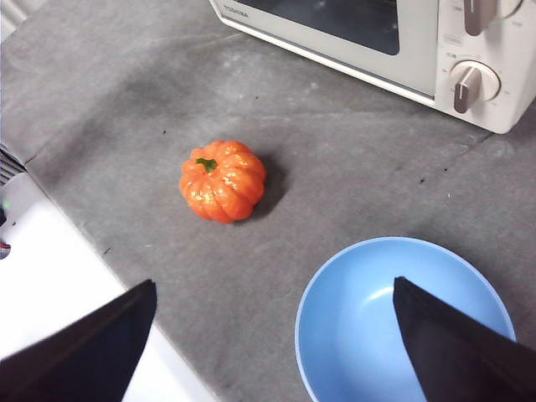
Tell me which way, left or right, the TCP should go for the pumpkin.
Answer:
left
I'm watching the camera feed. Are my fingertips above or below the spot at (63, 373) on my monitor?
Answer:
above
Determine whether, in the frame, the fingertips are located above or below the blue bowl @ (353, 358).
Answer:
above
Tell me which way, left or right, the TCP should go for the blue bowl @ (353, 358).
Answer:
right
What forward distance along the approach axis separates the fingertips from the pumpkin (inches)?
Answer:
8.8
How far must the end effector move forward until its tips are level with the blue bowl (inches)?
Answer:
4.7
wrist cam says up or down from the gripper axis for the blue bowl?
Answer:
down
